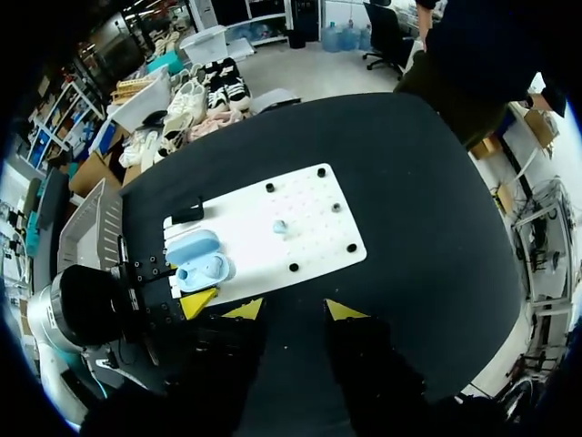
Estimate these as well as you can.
Checking point x=301, y=357 against point x=241, y=144, the farther from the camera turns out to be point x=241, y=144.
The distance between the camera and point x=373, y=143 comes out to 31.0 centimetres.
The direct distance between point x=200, y=147 and point x=346, y=172 works out to 29.0 centimetres.
Looking through the camera, point x=282, y=94 is about 135.5 centimetres away.
The distance between the camera and point x=200, y=147 comes out to 33.5 centimetres.
